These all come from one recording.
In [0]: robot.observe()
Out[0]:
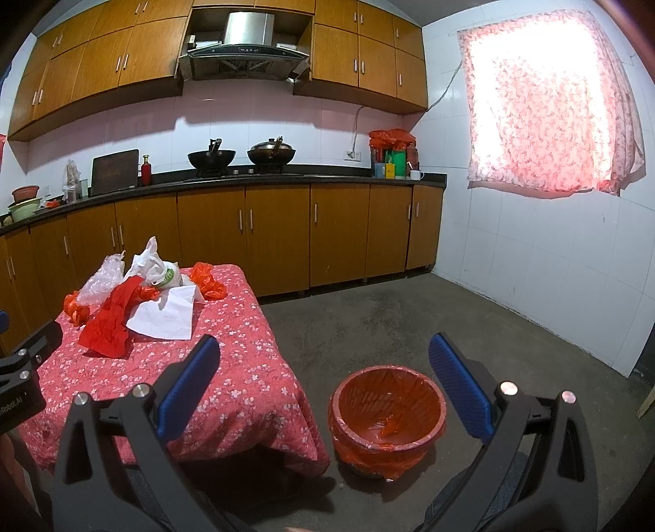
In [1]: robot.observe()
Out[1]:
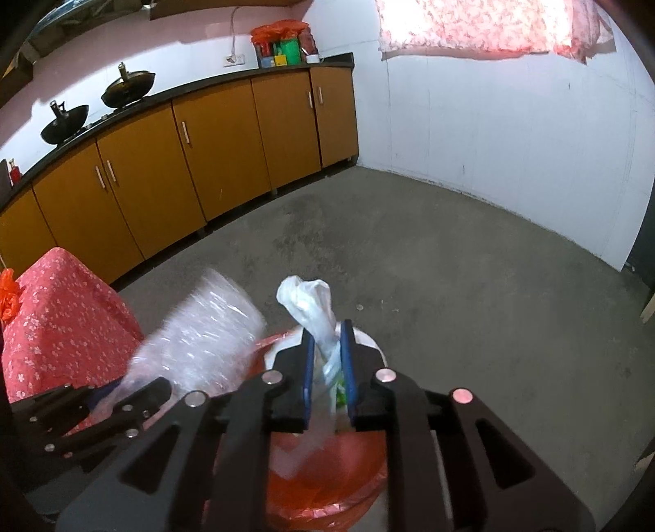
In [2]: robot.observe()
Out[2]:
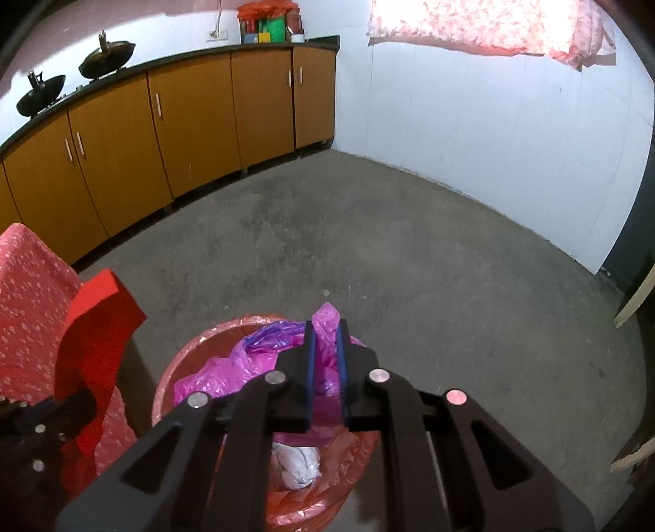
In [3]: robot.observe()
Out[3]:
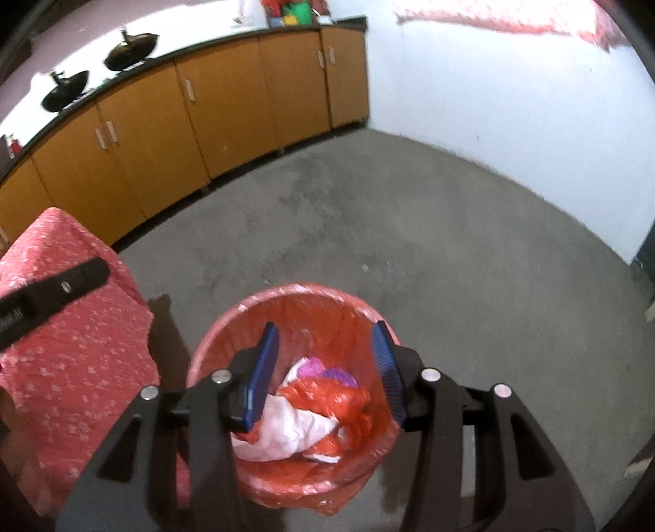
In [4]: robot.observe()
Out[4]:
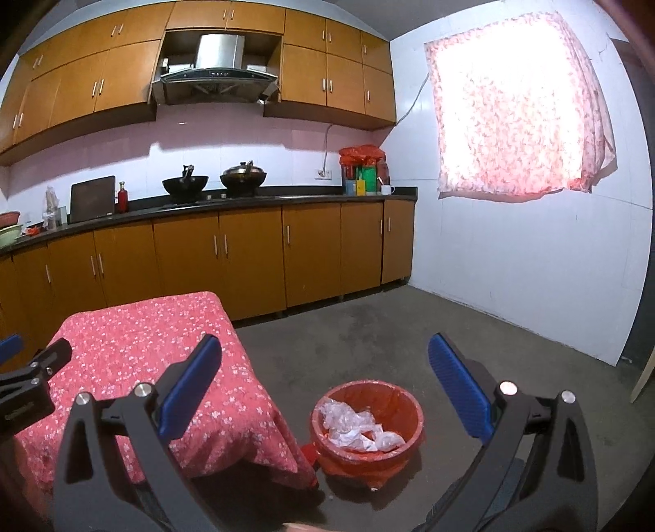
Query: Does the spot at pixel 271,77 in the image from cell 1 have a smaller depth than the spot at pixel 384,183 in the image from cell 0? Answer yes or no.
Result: yes
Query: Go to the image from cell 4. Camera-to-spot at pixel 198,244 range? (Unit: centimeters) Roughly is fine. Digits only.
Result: 125
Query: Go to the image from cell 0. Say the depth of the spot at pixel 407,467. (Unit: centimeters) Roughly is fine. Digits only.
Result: 44
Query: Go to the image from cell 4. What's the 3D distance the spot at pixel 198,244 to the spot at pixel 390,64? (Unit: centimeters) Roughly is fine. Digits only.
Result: 233
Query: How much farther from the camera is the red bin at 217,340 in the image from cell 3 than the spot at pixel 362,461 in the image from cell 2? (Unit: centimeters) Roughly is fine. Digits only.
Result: 12
